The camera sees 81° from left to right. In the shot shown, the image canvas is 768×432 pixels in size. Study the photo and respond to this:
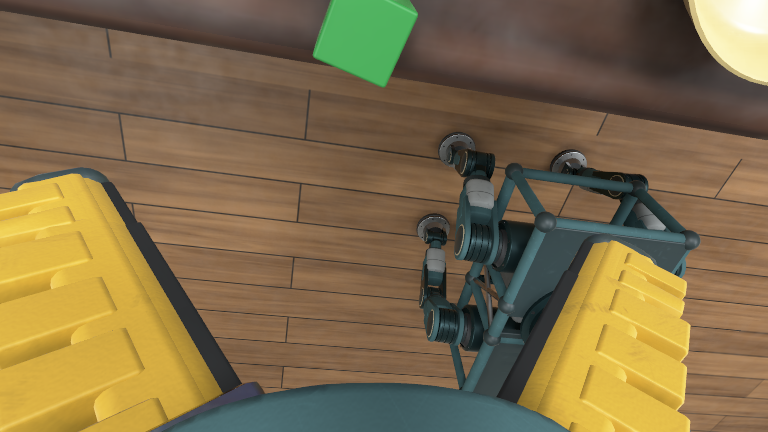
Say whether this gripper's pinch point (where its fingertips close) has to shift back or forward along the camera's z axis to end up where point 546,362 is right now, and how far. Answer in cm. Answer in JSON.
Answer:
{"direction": "back", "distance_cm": 4.1}

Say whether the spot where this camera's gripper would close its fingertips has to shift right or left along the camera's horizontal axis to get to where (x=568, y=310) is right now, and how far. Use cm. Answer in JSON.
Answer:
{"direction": "right", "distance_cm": 4.4}

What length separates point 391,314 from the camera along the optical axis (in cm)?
152.4

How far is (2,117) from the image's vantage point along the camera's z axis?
107.2 cm

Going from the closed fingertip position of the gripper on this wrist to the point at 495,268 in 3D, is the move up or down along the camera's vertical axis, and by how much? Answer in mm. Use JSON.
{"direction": "down", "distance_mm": 92}

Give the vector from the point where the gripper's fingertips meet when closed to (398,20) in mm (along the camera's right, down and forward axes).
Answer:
(14, -110, 113)

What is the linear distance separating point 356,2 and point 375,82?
0.136ft

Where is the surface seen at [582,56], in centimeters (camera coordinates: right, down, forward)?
(12.8, -10.3, 29.0)

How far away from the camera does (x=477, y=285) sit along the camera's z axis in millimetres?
991

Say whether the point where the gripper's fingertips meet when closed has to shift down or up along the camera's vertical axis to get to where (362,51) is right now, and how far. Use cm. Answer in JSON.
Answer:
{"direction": "up", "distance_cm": 9.7}

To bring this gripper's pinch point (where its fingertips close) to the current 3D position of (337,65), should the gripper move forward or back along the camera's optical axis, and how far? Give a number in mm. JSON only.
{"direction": "forward", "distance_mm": 124}

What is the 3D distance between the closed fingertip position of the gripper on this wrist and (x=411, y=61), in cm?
20.3

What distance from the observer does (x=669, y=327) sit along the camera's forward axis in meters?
0.088

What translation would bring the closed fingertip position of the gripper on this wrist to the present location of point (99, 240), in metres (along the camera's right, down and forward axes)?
(-0.043, -0.005, -0.038)

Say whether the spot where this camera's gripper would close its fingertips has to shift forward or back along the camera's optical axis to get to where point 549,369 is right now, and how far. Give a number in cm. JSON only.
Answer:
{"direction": "back", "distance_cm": 4.3}

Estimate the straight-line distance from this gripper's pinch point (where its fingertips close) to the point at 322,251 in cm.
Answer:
125.4

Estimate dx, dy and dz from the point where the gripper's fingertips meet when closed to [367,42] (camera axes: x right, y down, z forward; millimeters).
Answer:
(-2, -100, 118)

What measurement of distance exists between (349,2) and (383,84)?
0.148ft

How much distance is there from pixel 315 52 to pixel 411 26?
5.2 centimetres

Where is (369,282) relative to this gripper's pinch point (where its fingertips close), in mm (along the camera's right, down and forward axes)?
(-39, 203, 1319)
